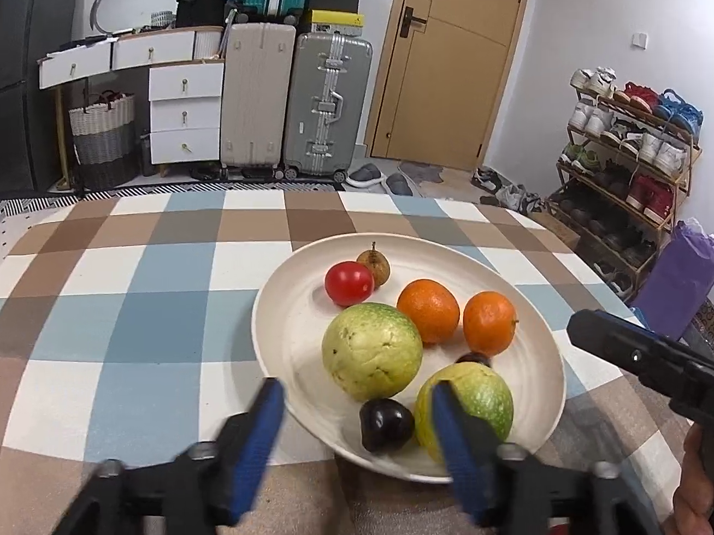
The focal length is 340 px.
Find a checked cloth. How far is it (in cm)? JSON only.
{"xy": [107, 339], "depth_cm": 16.9}
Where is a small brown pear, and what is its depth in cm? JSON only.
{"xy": [377, 263], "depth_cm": 23.6}
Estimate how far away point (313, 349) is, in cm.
19.6
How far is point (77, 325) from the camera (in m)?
0.17
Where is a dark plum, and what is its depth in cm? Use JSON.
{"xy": [386, 421], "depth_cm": 14.0}
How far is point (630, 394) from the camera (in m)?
0.21
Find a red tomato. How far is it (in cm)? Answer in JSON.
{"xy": [349, 283], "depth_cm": 21.3}
